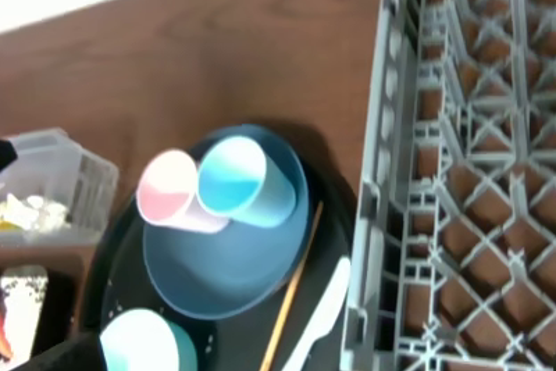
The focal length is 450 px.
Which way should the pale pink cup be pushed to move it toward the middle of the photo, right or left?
Right.
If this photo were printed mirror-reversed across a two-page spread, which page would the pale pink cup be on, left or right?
Right.
